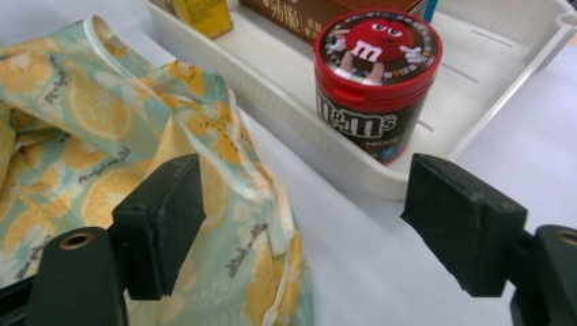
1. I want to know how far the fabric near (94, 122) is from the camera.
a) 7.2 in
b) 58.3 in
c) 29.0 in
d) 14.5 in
a
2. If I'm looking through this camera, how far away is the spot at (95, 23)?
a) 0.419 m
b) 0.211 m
b
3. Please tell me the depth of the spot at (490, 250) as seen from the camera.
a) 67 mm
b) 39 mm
a
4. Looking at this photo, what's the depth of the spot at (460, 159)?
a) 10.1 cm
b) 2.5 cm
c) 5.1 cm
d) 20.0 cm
d
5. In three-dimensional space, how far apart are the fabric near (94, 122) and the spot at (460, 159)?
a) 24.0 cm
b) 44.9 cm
a
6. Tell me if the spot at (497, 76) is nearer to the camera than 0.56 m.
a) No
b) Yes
b
